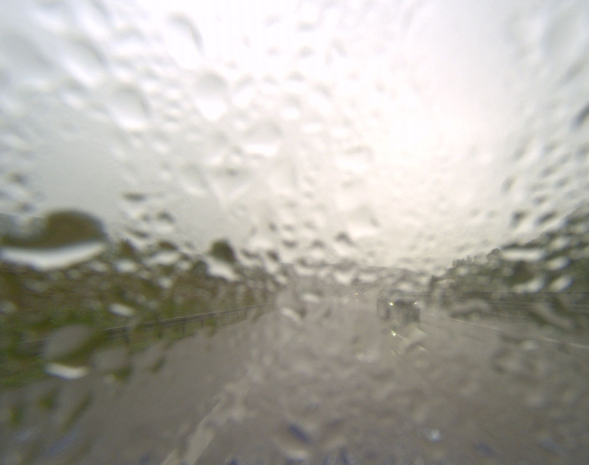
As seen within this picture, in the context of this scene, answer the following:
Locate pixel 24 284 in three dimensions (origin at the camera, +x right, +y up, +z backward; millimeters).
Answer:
(-11402, -2341, -15405)

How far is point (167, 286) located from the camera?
89.7 feet

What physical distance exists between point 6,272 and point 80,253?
14080mm

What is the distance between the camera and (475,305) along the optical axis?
23.1 metres

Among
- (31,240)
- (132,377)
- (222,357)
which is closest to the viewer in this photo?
(132,377)

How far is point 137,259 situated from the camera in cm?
3719

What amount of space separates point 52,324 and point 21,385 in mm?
6695

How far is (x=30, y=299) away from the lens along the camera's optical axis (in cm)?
1403

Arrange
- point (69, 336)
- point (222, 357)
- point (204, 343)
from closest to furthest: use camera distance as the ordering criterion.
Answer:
point (222, 357)
point (204, 343)
point (69, 336)

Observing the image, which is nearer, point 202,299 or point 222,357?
point 222,357

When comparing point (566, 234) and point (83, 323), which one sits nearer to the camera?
point (83, 323)

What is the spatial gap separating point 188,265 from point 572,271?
178 feet

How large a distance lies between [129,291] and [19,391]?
15475 mm

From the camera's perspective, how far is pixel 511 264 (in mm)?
66756

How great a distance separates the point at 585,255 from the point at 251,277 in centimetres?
4849

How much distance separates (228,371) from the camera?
288 inches

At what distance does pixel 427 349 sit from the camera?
8.78 m

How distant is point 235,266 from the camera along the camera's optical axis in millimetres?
56294

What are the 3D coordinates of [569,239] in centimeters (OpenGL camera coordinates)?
(4252, -113, -5045)

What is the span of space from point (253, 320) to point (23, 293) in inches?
430

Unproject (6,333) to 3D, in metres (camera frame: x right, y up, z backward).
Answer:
(-8.83, -3.19, -10.94)

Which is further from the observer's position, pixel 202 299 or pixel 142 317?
pixel 202 299

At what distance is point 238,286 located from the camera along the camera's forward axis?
47544 mm
